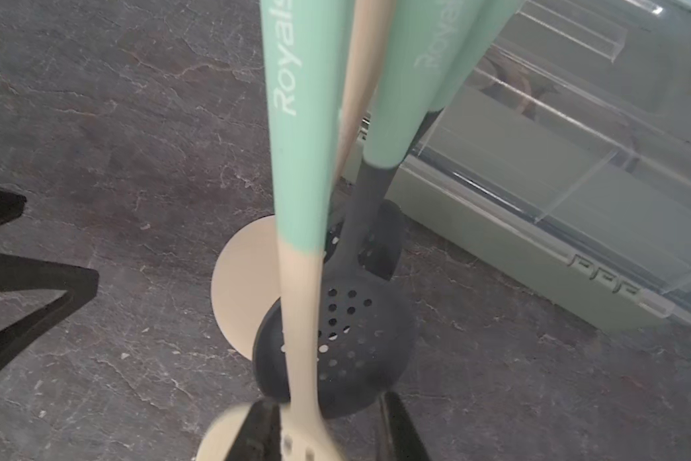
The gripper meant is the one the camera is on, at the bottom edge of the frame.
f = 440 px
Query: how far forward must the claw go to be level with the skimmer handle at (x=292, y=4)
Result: 0.024 meters
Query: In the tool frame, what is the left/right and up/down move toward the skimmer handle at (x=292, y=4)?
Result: left 0.007 meters, up 0.079 meters
